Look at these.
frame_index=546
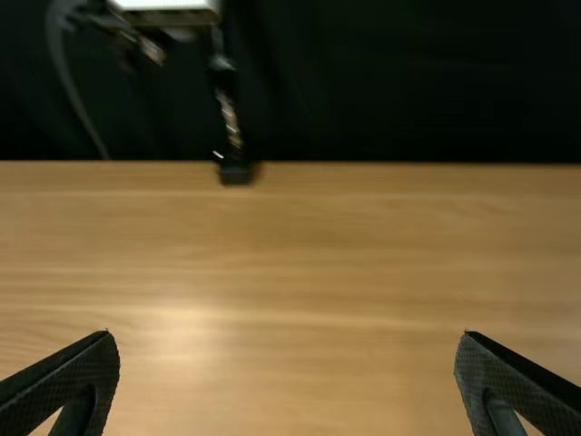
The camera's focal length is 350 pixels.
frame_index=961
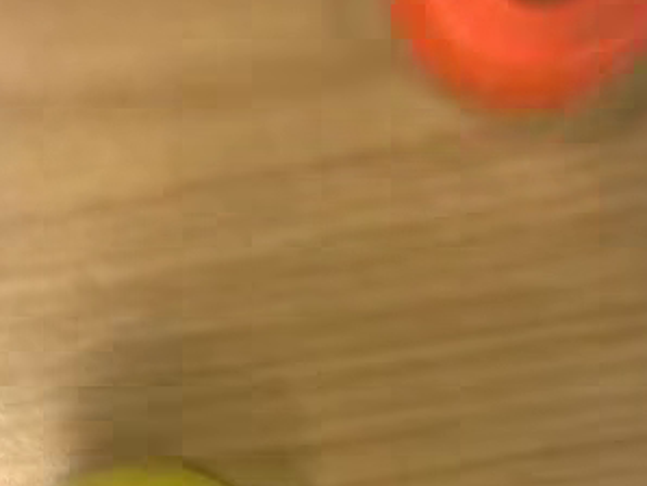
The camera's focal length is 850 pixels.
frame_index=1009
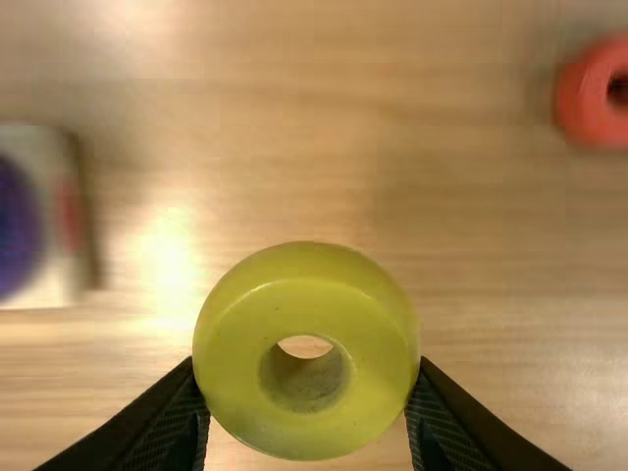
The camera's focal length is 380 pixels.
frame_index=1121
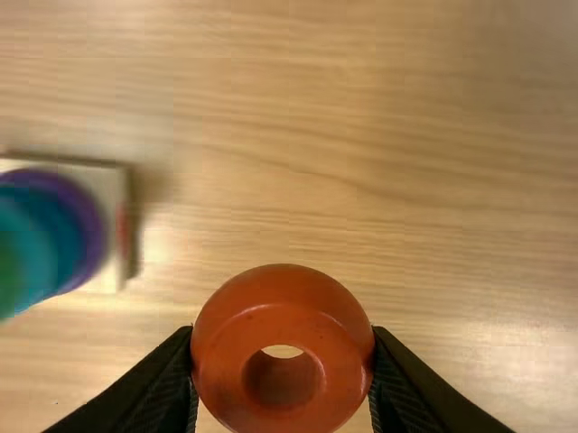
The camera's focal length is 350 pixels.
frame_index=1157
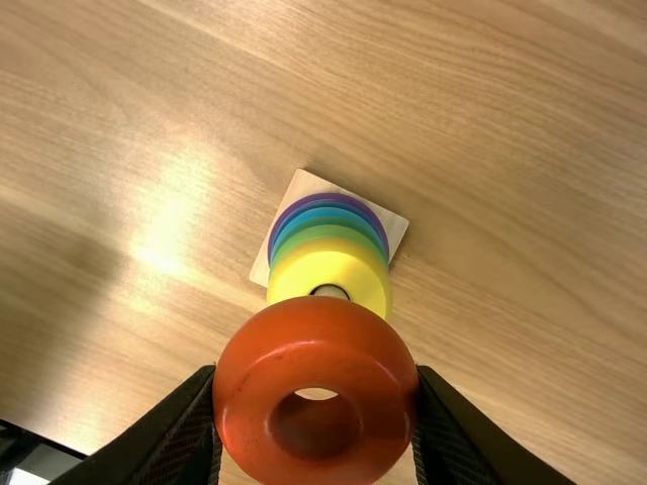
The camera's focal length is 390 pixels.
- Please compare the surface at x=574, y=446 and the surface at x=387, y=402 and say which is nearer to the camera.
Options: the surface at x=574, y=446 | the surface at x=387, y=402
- the surface at x=387, y=402
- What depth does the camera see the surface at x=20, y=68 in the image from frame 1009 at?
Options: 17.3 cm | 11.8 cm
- 17.3 cm
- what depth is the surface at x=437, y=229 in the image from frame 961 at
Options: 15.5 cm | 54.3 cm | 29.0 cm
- 15.5 cm
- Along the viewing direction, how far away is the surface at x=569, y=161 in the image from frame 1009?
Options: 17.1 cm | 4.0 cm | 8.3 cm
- 17.1 cm
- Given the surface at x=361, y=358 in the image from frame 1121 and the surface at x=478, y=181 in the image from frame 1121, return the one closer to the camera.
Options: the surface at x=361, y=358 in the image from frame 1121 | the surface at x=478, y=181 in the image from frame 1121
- the surface at x=361, y=358 in the image from frame 1121
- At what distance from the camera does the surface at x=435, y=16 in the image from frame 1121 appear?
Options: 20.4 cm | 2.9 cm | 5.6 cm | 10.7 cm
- 20.4 cm
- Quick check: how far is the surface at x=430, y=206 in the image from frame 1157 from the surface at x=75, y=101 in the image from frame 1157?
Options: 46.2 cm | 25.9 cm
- 25.9 cm
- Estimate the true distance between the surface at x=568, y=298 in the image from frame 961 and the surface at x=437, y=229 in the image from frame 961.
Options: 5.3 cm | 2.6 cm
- 2.6 cm
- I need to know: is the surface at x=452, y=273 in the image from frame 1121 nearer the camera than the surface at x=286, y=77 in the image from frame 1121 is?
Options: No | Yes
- No
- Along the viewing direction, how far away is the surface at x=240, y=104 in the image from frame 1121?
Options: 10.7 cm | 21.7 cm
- 21.7 cm
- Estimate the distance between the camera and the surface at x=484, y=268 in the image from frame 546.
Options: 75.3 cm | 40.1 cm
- 40.1 cm
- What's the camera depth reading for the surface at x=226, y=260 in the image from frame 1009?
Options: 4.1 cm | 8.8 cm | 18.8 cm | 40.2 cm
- 18.8 cm
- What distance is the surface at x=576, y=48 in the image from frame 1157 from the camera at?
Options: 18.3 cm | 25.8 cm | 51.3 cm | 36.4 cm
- 25.8 cm
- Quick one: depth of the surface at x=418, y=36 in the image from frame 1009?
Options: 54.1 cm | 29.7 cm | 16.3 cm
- 16.3 cm
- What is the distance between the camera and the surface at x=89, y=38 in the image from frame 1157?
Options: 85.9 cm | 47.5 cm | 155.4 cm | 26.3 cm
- 26.3 cm
